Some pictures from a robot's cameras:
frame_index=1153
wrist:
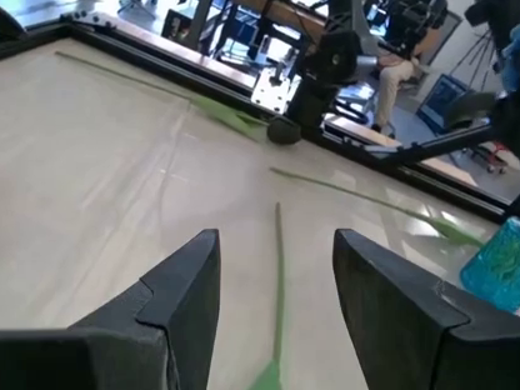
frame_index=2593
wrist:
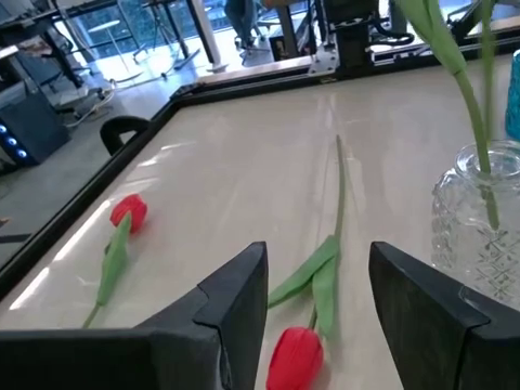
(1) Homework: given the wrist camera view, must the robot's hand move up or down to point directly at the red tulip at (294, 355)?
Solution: Shift down, then it points at the red tulip at (294, 355).
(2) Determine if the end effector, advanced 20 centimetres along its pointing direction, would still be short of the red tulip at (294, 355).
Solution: No.
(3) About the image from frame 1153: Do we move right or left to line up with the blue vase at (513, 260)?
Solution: Pretty sure it's right.
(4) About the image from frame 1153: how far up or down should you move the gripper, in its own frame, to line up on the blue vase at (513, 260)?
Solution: Should be 15.0 centimetres down.
